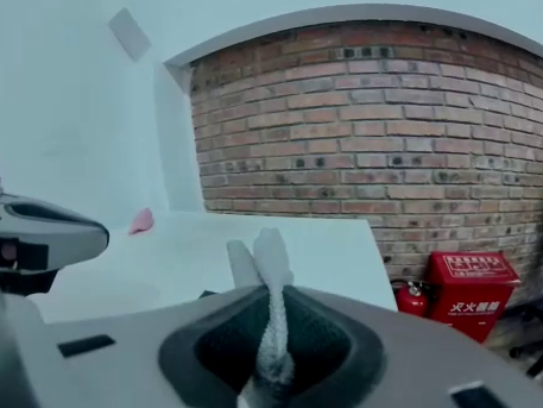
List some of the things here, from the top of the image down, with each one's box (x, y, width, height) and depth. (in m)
1. pink object: [128, 208, 25, 28], 0.510 m
2. red fire extinguisher: [392, 280, 37, 36], 0.544 m

